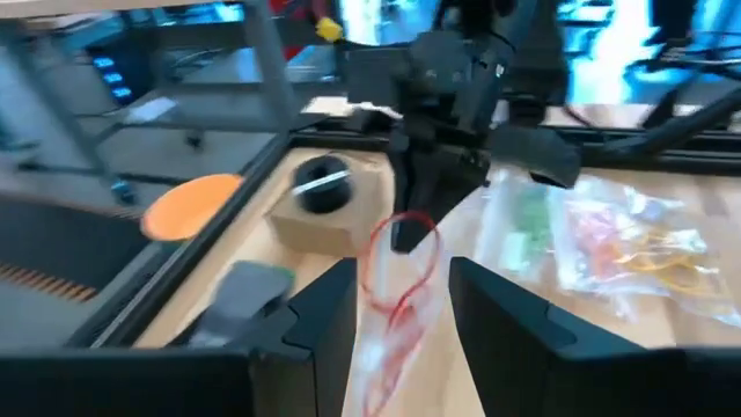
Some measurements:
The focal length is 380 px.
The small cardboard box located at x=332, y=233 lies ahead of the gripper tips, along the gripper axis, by 11 in.
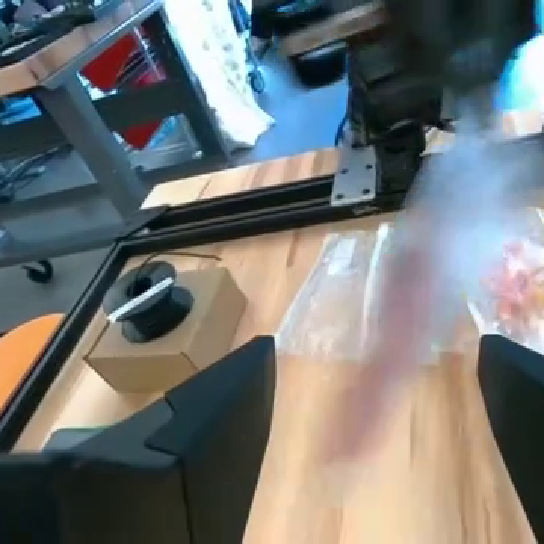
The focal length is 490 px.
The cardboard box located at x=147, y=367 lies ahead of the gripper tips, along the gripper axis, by 10 in.
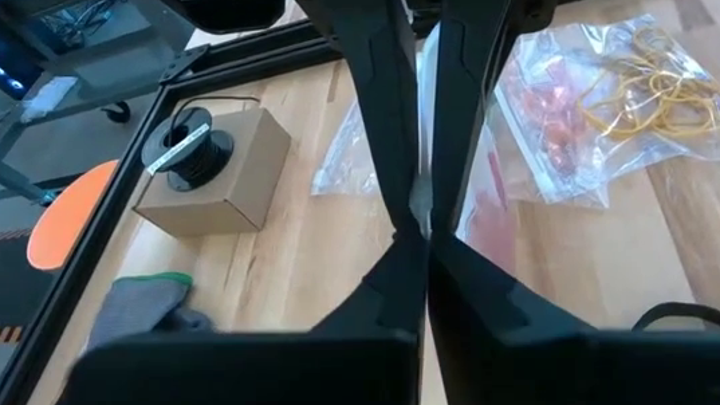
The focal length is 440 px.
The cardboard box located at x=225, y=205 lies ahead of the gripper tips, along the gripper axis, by 9 in.
